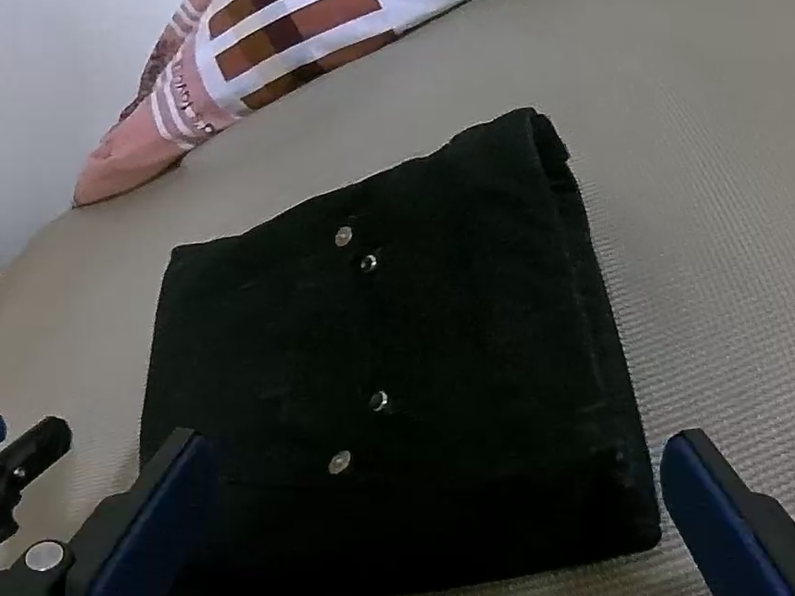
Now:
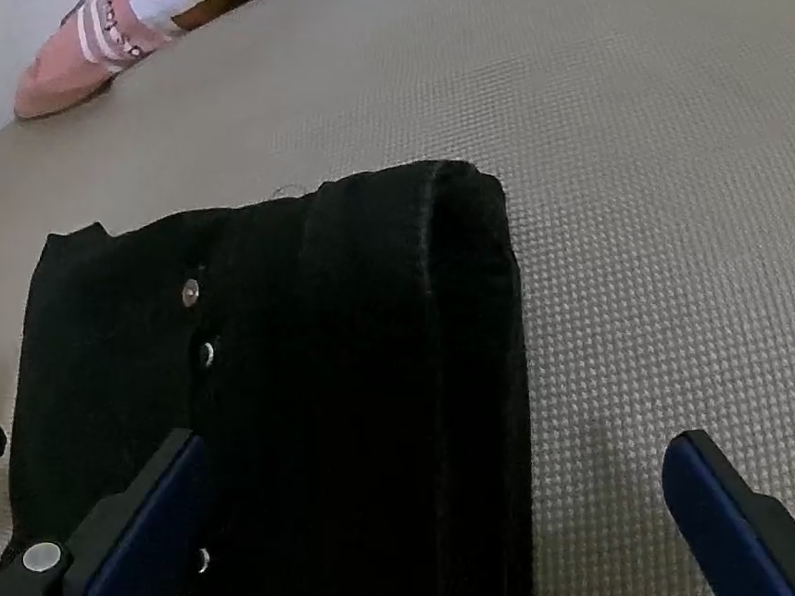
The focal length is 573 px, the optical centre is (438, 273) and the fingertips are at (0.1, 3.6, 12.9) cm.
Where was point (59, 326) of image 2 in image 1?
[204, 303]
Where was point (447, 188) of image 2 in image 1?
[536, 130]
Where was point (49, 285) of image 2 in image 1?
[188, 276]
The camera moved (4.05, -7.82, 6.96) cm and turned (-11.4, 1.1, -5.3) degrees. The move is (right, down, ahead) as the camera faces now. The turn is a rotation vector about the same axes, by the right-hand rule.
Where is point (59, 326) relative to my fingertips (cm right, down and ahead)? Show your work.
In image 1: (204, 303)
Lens distortion: large, but it has little effect on this depth
Without the rotation = (204, 303) rotated by (11.4, -1.1, 5.3) degrees = (191, 165)
Shift in y = 165 - 326 = -161 px
Pixels from centre = 165 - 273 = -108 px
Depth = (focal length * move down - pixels from centre * move ahead) / shift = (573 * (-7.82) - (-108) * 6.96) / (-161) = (-4480.86 - (-751.68)) / (-161) = -3729.18 / (-161) = 23.2 cm
Right of the camera ~ -18.3 cm
Down from the camera ~ 2.5 cm
Offset = (right, down, depth) - fingertips = (-18.3, 2.5, 23.2) - (0.1, 3.6, 12.9) = (-18.4, -1.1, 10.3) cm
Between the fingers? no
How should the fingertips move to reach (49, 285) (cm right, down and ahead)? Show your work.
In image 1: (188, 276)
Lens distortion: large, but it has little effect on this depth
Without the rotation = (188, 276) rotated by (11.4, -1.1, 5.3) degrees = (175, 136)
Shift in y = 136 - 285 = -149 px
Pixels from centre = 136 - 273 = -137 px
Depth = (focal length * move down - pixels from centre * move ahead) / shift = (573 * (-7.82) - (-137) * 6.96) / (-149) = (-4480.86 - (-953.52)) / (-149) = -3527.34 / (-149) = 23.7 cm
Right of the camera ~ -19.4 cm
Down from the camera ~ 0.6 cm
Offset = (right, down, depth) - fingertips = (-19.4, 0.6, 23.7) - (0.1, 3.6, 12.9) = (-19.5, -3.0, 10.8) cm
Between the fingers? no
